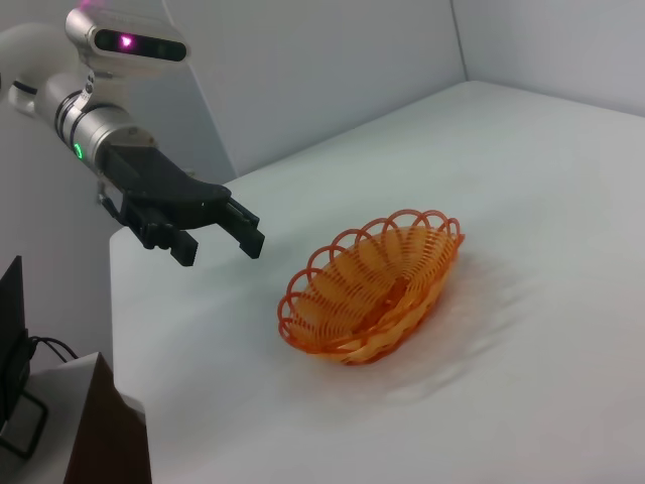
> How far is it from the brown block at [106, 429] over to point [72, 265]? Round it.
approx. 45 centimeters
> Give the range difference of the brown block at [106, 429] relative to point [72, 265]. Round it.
approx. -34 centimeters
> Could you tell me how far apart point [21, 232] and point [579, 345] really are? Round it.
approx. 110 centimeters
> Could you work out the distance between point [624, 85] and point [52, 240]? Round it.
approx. 104 centimeters
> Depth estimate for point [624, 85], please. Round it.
approx. 67 centimeters
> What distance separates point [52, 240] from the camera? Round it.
approx. 121 centimeters
